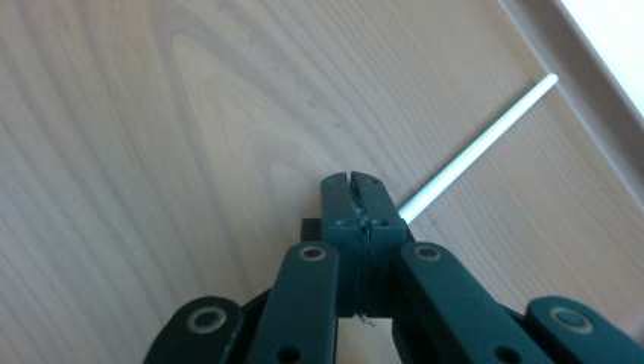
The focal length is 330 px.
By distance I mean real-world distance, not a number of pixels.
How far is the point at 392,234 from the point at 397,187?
0.144ft

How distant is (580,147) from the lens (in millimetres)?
128

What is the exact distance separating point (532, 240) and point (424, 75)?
0.07 m

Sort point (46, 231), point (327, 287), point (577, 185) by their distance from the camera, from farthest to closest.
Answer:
point (577, 185) > point (46, 231) > point (327, 287)

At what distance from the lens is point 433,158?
11.9 centimetres

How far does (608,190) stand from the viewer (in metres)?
0.13

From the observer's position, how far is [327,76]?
11.7 centimetres

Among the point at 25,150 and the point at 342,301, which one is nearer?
the point at 342,301

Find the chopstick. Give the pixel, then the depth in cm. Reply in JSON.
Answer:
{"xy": [479, 147], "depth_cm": 12.2}

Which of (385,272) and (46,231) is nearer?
(385,272)

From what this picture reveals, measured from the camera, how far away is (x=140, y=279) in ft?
0.33

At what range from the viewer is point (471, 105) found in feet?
0.40

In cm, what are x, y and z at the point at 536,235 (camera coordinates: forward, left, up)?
(12.1, -7.9, -2.0)

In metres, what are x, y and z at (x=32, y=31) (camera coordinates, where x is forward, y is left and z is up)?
(0.107, 0.094, 0.049)

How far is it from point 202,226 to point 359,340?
0.06 meters

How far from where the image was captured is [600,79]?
125 mm

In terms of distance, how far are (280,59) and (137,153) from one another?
5.7cm

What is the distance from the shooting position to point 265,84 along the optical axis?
4.49 inches
